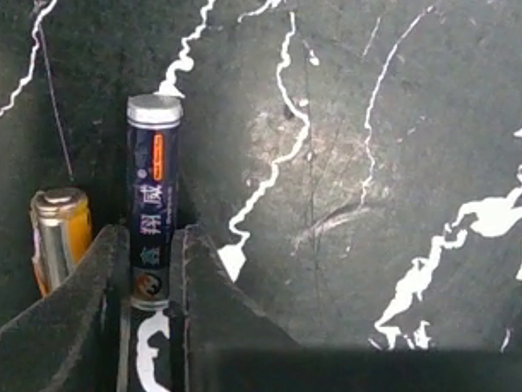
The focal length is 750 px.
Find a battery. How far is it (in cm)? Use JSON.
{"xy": [156, 113], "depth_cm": 13.7}
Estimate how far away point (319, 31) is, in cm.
14.0
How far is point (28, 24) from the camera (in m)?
0.136
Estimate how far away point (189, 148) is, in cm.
14.6
